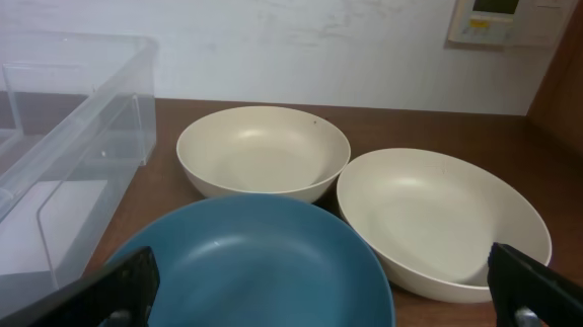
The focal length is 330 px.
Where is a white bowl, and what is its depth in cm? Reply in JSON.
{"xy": [270, 150], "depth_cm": 46.4}
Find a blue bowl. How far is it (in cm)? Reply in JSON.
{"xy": [265, 262], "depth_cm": 28.9}
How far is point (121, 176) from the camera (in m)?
0.334
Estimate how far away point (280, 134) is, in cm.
47.9
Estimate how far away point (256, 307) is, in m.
0.255
